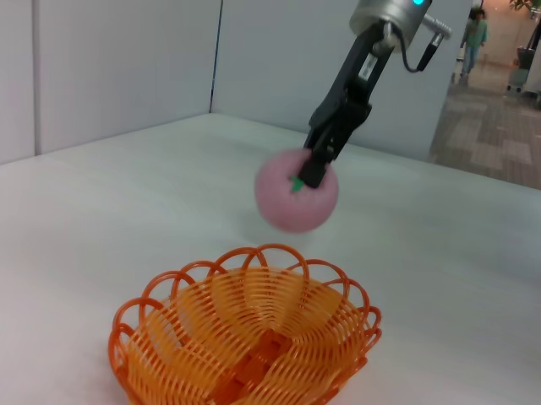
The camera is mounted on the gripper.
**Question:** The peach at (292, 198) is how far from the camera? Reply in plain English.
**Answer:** That's 41.4 centimeters.

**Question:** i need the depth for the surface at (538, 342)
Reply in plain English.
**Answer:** The depth is 36.4 centimeters.

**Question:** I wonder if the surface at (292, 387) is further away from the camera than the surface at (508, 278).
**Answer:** No

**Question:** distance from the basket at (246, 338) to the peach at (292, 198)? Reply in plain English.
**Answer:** Straight line: 14.1 centimeters.

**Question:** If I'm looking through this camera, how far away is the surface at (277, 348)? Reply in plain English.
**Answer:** It's 30.7 centimeters away.

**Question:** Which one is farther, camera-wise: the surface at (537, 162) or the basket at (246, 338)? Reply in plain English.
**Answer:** The surface at (537, 162).

